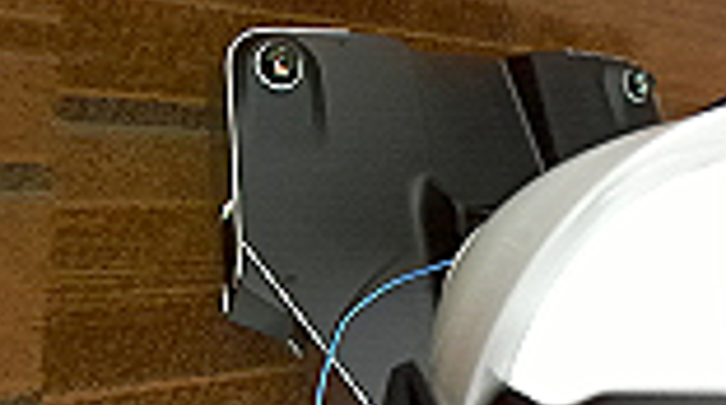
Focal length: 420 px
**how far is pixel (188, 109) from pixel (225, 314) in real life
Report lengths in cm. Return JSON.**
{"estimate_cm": 34.2}

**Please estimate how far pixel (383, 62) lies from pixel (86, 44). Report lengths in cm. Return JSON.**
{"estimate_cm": 49.9}

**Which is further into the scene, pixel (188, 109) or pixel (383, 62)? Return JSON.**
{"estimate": "pixel (188, 109)"}

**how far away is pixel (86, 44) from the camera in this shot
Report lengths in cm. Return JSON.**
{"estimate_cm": 67.3}

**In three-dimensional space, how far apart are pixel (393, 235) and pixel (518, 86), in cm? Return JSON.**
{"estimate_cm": 31.8}

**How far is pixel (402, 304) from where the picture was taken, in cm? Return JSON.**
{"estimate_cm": 44.5}

